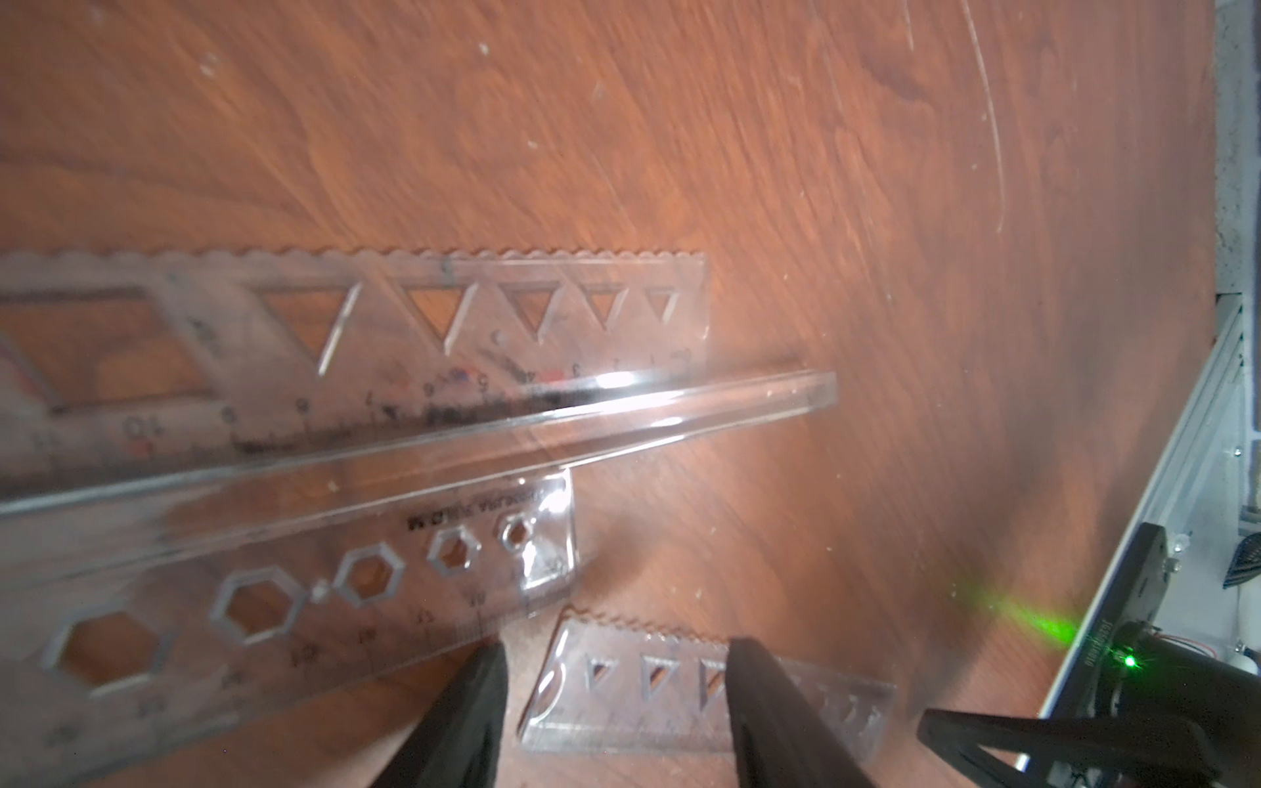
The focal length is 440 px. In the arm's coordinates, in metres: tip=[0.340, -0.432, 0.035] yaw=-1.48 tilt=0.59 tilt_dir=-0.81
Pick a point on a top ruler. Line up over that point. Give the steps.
Top ruler: pixel (177, 362)
Going straight down, the gripper lands at: (593, 611)
Gap right in the picture: about -0.070 m
Gap up in the picture: about 0.060 m
Picture right, in the arm's axes = (cos(yaw), sin(yaw)) = (cos(-1.48), sin(-1.48)) = (0.091, -0.996)
Picture up, in the arm's axes = (-sin(yaw), cos(yaw)) = (0.996, 0.091)
Move = gap right * picture right + gap up * picture up = -0.070 * (0.091, -0.996) + 0.060 * (0.996, 0.091) = (0.053, 0.075) m
New position = tip + move = (0.340, -0.432) + (0.053, 0.075) = (0.393, -0.357) m
Length of the move = sqrt(0.053^2 + 0.075^2) = 0.092 m
Lined up already (within 0.02 m)? 0.092 >= 0.02, so no
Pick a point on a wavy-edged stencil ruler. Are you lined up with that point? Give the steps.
Wavy-edged stencil ruler: pixel (632, 685)
Going straight down, the gripper lands at: (593, 611)
Gap right in the picture: about 0.012 m
Gap up in the picture: about -0.023 m
Picture right, in the arm's axes = (cos(yaw), sin(yaw)) = (cos(-1.48), sin(-1.48)) = (0.091, -0.996)
Picture up, in the arm's axes = (-sin(yaw), cos(yaw)) = (0.996, 0.091)
Move = gap right * picture right + gap up * picture up = 0.012 * (0.091, -0.996) + (-0.023) * (0.996, 0.091) = (-0.022, -0.014) m
New position = tip + move = (0.340, -0.432) + (-0.022, -0.014) = (0.318, -0.446) m
Length of the move = sqrt((-0.022)^2 + (-0.014)^2) = 0.026 m
Lined up (within 0.02 m)? 0.026 >= 0.02, so no
